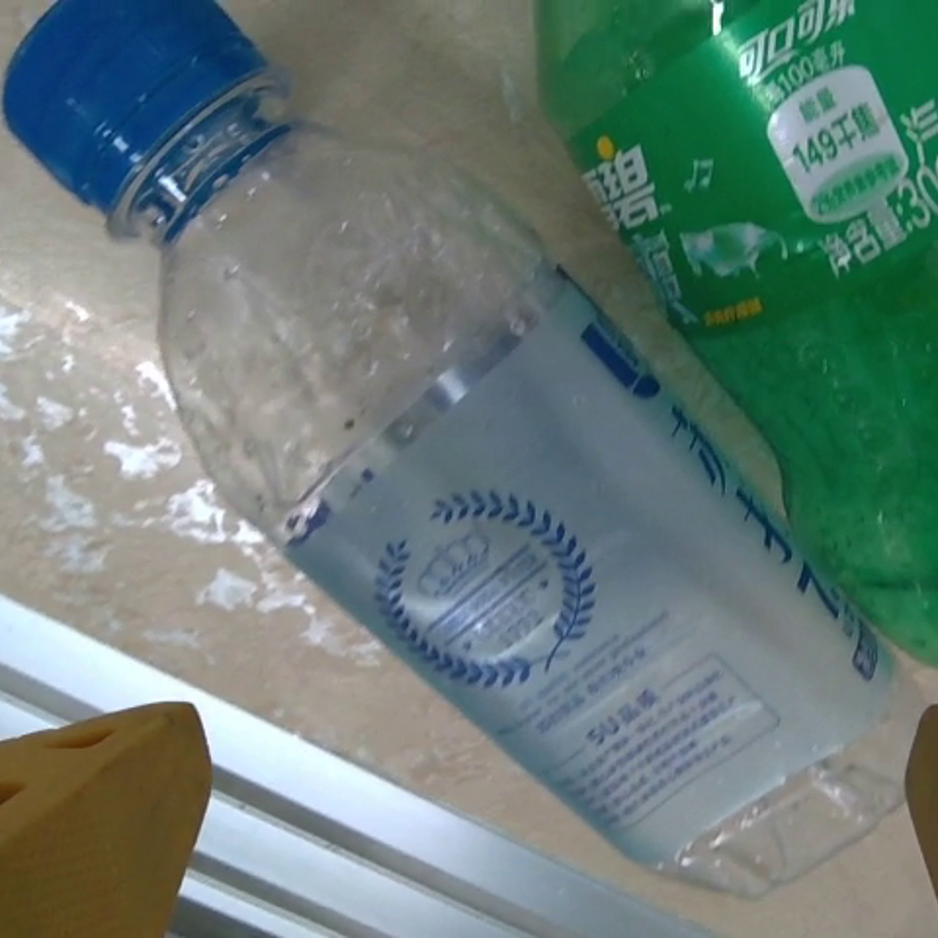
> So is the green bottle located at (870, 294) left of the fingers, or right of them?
right
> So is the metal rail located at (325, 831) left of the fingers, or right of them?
left
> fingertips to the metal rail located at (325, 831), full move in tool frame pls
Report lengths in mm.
57 millimetres left, 91 millimetres down and 57 millimetres forward
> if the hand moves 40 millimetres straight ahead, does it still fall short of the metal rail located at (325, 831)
yes
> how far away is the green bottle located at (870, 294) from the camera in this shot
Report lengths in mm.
86 millimetres
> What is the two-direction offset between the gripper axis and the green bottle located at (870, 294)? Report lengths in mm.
35 millimetres right and 51 millimetres up
